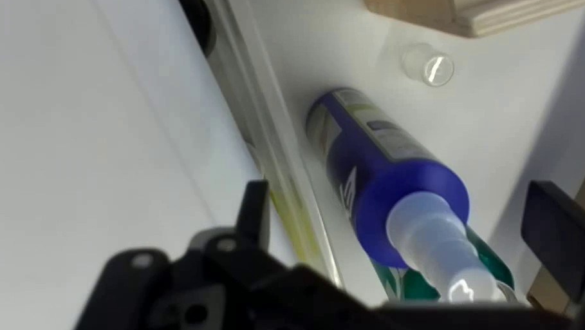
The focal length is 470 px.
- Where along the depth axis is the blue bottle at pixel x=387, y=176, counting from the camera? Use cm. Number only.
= 20.8
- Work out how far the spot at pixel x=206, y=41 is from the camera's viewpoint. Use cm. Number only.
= 26.5
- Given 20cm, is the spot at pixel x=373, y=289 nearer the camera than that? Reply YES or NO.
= NO.
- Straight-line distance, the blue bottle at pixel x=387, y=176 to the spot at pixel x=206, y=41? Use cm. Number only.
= 13.0
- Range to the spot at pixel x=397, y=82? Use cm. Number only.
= 32.6
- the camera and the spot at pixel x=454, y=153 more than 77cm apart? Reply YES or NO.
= NO.
